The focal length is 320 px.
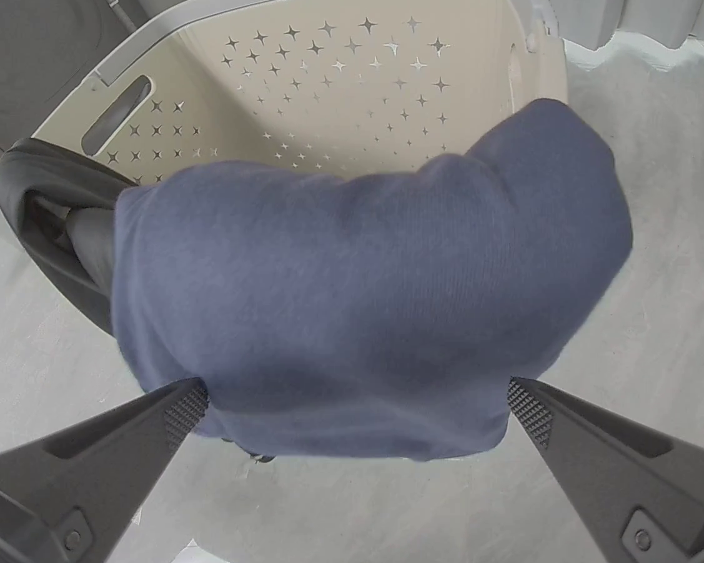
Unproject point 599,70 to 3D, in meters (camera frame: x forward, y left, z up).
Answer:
(0.510, -0.559, 0.439)

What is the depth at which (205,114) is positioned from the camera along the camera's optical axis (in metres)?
0.345

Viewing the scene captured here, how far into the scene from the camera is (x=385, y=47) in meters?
0.236

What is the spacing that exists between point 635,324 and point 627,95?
0.492 m

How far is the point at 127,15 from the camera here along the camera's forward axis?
0.430m

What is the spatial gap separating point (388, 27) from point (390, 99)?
0.077m

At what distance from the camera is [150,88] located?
0.285 meters

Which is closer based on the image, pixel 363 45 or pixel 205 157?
pixel 363 45

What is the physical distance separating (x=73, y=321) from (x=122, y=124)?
0.540 m

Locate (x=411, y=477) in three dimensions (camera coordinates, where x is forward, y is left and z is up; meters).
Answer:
(0.349, -0.067, -0.226)

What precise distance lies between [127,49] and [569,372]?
614mm

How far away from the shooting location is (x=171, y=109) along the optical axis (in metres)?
0.309

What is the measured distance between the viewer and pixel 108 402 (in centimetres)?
47.8

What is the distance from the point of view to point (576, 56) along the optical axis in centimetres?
53.2

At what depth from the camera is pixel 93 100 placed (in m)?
0.234

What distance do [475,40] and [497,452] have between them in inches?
15.99

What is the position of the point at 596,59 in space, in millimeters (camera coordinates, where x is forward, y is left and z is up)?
(518, -570, 478)

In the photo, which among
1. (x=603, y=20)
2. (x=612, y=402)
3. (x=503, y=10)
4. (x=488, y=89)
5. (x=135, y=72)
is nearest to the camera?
(x=503, y=10)

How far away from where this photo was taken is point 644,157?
414 mm

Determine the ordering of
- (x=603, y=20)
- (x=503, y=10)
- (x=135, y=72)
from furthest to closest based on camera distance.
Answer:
(x=603, y=20) → (x=135, y=72) → (x=503, y=10)

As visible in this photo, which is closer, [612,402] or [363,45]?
[363,45]

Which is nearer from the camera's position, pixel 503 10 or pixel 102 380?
pixel 503 10

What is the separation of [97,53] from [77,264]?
1.761 feet
